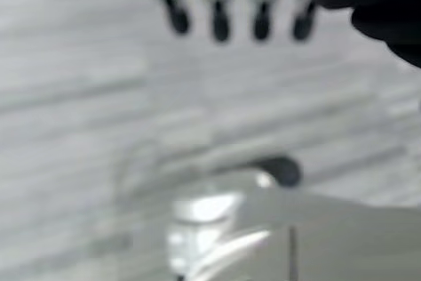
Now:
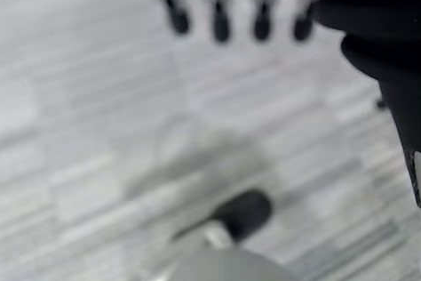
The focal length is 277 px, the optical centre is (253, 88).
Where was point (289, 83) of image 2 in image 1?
[348, 75]
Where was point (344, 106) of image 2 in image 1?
[394, 101]
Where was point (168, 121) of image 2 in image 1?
[248, 90]
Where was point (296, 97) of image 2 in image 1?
[354, 88]
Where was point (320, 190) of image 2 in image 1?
[371, 168]
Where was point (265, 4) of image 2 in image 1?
on the gripper
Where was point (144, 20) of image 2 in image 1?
[232, 6]
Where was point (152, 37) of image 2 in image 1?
[238, 21]
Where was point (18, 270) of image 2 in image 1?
[124, 190]
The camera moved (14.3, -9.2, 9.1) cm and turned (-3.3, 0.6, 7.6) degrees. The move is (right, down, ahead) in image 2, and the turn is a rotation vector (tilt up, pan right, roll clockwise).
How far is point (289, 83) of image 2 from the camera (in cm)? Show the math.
Match in image 1: (348, 75)
Lens distortion: small
Without the rotation = (348, 75) rotated by (3.3, -0.6, -7.6) degrees = (342, 47)
Shift in x = 342 - 289 = 53 px
Pixels from centre = 342 - 253 = 89 px
Depth = (focal length · move right - pixels from centre · move ahead) / shift = (277 · 14.3 - 89 · 9.1) / 53 = (3961.1 - 809.9) / 53 = 3151.2 / 53 = 59.5 cm
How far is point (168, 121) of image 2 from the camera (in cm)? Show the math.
Match in image 1: (248, 90)
Lens distortion: small
Without the rotation = (248, 90) rotated by (3.3, -0.6, -7.6) degrees = (244, 75)
Shift in x = 244 - 168 = 76 px
Pixels from centre = 244 - 253 = -9 px
Depth = (focal length · move right - pixels from centre · move ahead) / shift = (277 · 14.3 - (-9) · 9.1) / 76 = (3961.1 - (-81.9)) / 76 = 4043 / 76 = 53.2 cm
